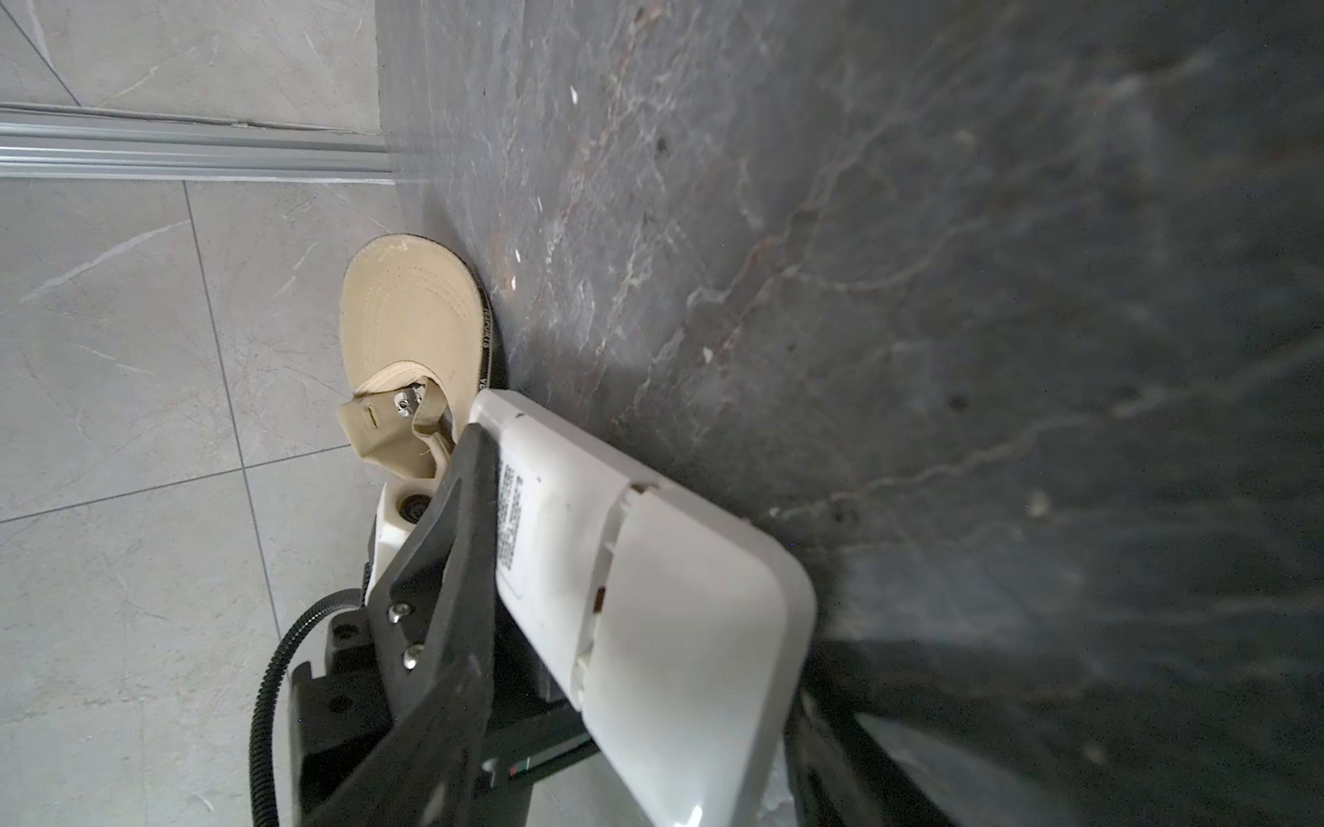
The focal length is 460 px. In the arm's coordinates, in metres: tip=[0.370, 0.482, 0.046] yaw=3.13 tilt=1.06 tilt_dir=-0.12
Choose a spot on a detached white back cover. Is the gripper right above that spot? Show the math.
Detached white back cover: pixel (659, 601)
Going straight down, the gripper lands at: (628, 679)
Gap right in the image ≈ 0.004 m
Gap up in the image ≈ 0.020 m
Image right, in the arm's axes = (cos(yaw), sin(yaw)) = (cos(3.13), sin(3.13)) = (-1.000, 0.012)
Image up, in the arm's axes = (-sin(yaw), cos(yaw)) = (-0.012, -1.000)
Move = gap right × image right + gap up × image up = 0.004 × (-1.000, 0.012) + 0.020 × (-0.012, -1.000) = (-0.004, -0.020) m
New position = tip + move = (0.370, 0.482) + (-0.004, -0.020) = (0.366, 0.462) m
Length of the move = √((-0.004)² + (-0.020)²) = 0.02040 m
Lined up (within 0.02 m)? 0.02040 ≥ 0.02, so no
